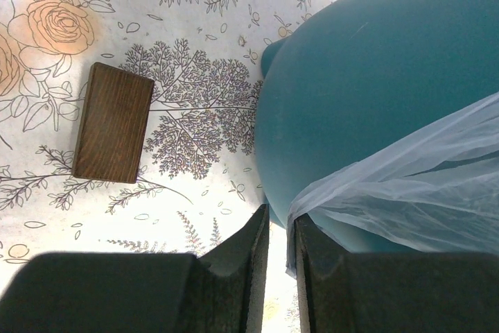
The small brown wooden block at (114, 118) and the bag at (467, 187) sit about 165 mm from each other.
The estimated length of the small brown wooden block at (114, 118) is 59 mm.
